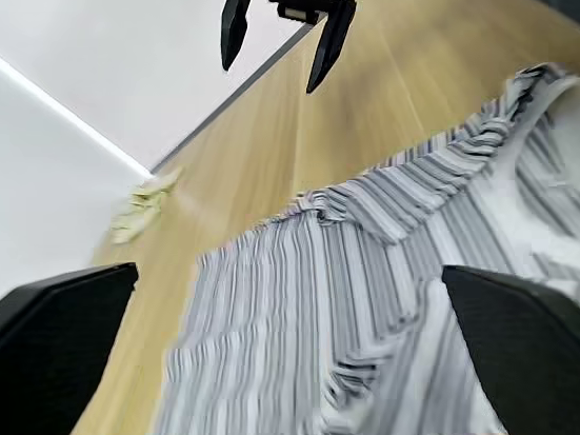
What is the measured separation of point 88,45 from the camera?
2.497 ft

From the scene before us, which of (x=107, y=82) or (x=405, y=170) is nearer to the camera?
(x=405, y=170)

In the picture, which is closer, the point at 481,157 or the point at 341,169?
the point at 481,157

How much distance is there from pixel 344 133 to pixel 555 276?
27.0 cm

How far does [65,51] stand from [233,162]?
56.3 centimetres

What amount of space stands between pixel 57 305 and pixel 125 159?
1036 mm

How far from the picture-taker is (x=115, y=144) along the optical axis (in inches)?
37.30

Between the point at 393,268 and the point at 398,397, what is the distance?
89 millimetres

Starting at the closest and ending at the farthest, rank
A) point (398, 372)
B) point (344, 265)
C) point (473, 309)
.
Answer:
point (473, 309), point (398, 372), point (344, 265)

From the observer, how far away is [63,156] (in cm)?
84.5

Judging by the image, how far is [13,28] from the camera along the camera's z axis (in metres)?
0.735

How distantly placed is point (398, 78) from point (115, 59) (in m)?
0.707

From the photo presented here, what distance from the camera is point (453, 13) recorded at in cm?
40.2

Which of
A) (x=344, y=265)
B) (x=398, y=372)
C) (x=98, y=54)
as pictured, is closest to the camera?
(x=398, y=372)

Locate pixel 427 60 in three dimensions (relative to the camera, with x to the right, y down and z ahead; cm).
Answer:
(15.7, -17.8, 37.8)

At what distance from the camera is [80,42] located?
75.6 cm

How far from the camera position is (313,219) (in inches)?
12.99

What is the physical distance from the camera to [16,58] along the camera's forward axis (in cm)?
78.4

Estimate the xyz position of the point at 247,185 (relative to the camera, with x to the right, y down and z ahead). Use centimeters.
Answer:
(-6.3, -4.7, 47.7)

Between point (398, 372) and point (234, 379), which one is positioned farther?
point (234, 379)

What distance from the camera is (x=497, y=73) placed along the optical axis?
11.62 inches

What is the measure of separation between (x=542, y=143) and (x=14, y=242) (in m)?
0.915

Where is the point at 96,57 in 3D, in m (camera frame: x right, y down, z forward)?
(-0.466, -0.383, 0.780)
